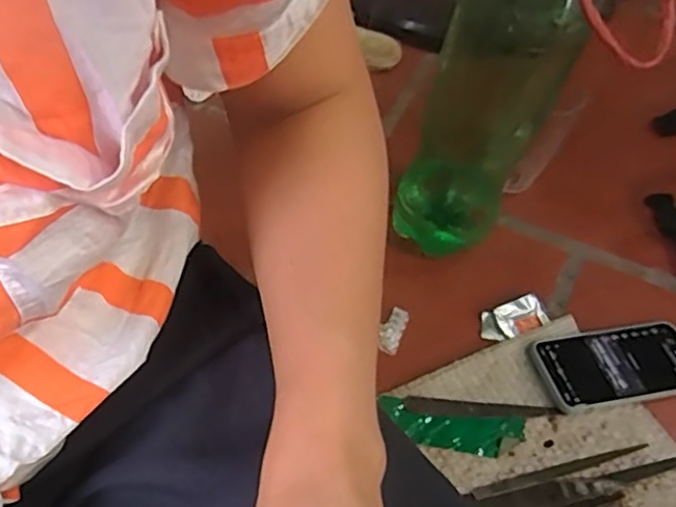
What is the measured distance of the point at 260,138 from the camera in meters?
0.323

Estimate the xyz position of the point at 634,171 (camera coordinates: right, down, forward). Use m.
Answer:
(0.342, -0.085, 0.823)

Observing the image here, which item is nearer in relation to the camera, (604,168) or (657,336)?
(657,336)

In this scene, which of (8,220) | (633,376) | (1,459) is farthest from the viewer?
(633,376)

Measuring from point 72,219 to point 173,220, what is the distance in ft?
0.313

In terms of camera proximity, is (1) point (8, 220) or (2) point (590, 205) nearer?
(1) point (8, 220)

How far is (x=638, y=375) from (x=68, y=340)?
0.537 meters

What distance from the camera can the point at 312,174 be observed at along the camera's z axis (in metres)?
0.296

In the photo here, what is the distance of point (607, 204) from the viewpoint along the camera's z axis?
2.589ft

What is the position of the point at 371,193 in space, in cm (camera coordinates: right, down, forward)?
(1.4, -2.5, 30.8)

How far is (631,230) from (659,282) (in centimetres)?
7.2

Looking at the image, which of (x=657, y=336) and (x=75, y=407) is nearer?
(x=75, y=407)

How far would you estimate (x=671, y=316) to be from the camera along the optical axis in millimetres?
677

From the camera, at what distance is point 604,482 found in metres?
0.547

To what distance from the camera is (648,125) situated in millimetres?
884

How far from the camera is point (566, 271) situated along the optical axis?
2.330 feet

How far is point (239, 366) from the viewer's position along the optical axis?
0.322m

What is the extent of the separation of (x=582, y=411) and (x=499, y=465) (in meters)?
0.098

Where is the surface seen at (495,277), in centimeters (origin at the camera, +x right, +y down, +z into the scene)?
(15.9, 3.1, 68.7)

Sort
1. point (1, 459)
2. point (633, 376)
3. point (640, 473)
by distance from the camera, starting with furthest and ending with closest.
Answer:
point (633, 376), point (640, 473), point (1, 459)

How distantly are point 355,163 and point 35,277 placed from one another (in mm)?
158

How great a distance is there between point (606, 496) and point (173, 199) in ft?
1.472

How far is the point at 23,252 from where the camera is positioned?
19.3 centimetres
